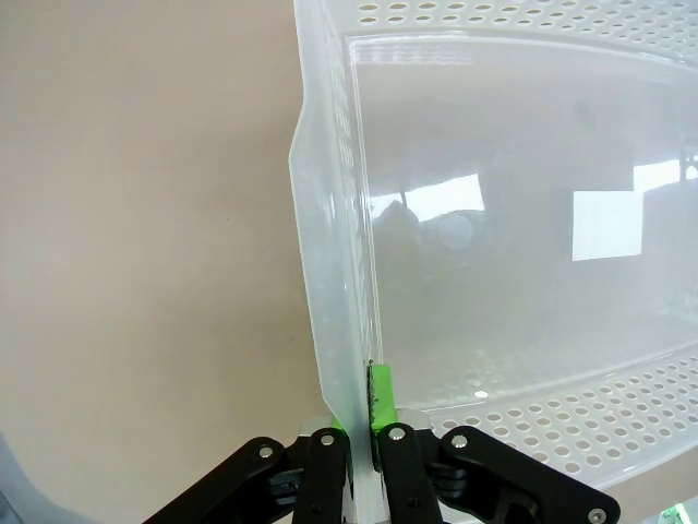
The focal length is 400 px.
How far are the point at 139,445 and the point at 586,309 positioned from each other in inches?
13.35

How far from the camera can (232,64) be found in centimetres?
18.7

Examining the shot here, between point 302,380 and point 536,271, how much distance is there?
0.486 feet

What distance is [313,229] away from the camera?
98 millimetres

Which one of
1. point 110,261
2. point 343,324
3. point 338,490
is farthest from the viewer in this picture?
point 110,261

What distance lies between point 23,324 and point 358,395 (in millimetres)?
320

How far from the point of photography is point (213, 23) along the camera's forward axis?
181mm

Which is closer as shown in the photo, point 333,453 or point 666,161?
point 333,453

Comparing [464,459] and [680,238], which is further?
[680,238]

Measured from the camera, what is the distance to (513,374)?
208 millimetres

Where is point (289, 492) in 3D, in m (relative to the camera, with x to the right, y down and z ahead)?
(-0.016, 0.062, 0.096)

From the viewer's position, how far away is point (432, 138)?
0.584 ft

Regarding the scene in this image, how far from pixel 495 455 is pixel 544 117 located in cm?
16.1

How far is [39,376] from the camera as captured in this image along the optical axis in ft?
0.885

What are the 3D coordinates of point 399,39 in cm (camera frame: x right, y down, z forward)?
(2.4, -10.8, 16.6)

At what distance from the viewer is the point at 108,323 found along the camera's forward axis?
24.0cm

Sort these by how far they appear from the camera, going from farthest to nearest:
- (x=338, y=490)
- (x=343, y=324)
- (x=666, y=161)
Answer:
(x=666, y=161) > (x=343, y=324) > (x=338, y=490)

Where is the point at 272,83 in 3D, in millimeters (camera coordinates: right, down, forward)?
(-40, -96, 188)

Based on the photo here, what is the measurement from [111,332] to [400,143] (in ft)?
0.744

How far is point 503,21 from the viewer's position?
0.508 feet

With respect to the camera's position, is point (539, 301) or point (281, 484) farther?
point (539, 301)

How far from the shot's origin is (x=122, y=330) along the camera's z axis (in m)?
0.240

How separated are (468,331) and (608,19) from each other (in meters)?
0.184
